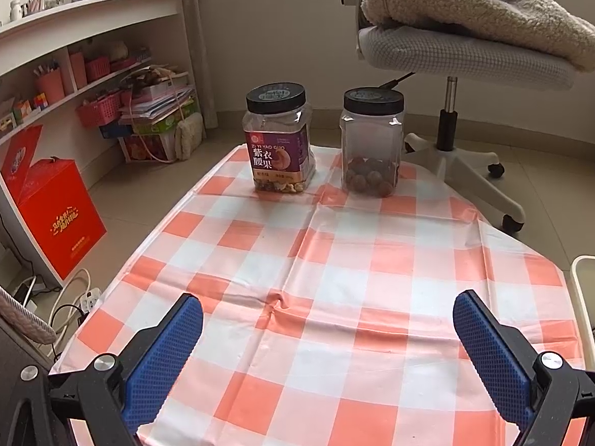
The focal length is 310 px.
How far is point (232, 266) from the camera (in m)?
0.40
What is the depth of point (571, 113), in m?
1.07
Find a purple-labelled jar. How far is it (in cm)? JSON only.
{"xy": [279, 138], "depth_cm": 45.8}
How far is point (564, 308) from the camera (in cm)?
30.0
